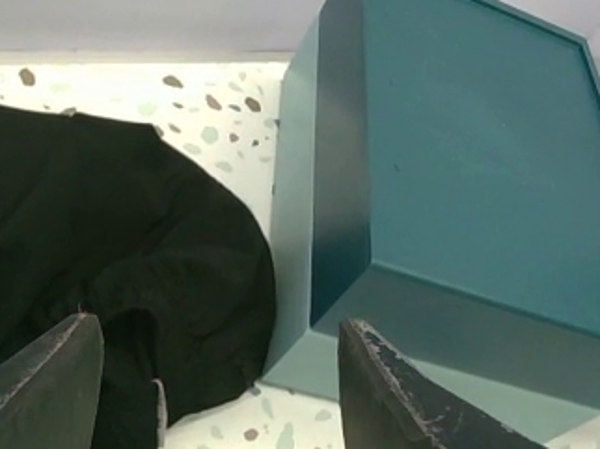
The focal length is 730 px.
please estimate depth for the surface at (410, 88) 20.1 inches.
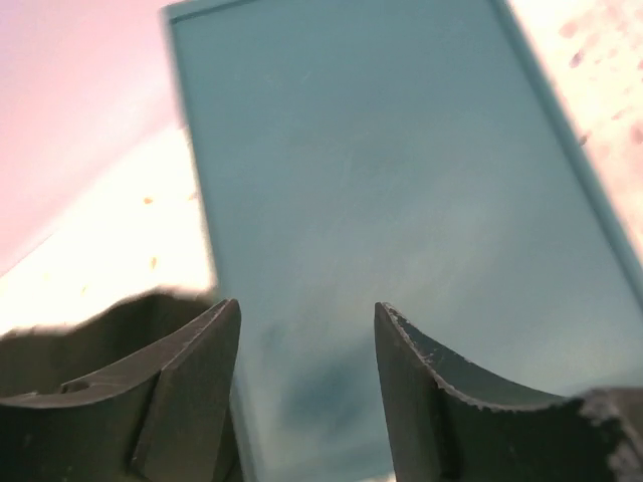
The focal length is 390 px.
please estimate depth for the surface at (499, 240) 8.6 inches.
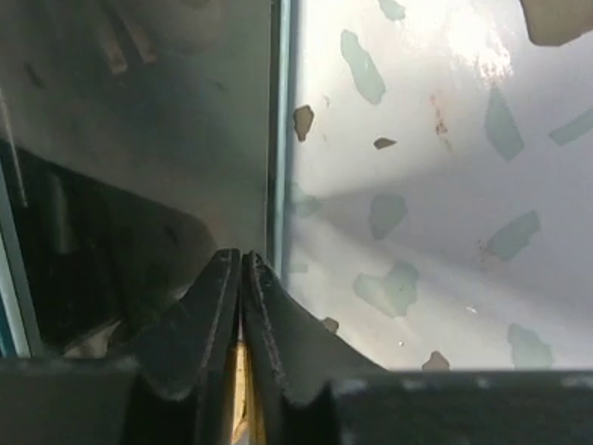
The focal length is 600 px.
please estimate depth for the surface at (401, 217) 5.8 inches.
